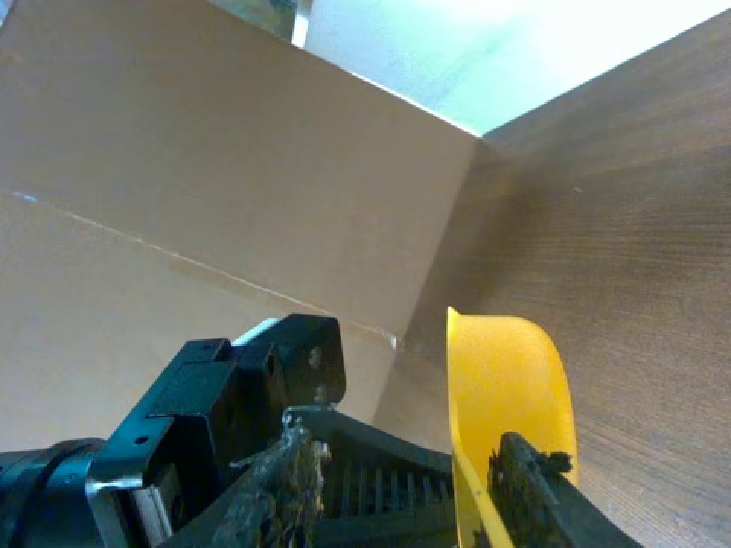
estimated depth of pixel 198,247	83.7 cm.
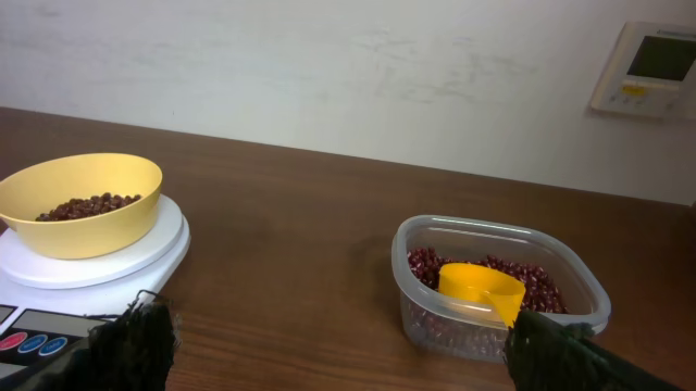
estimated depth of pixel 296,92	58.2 cm.
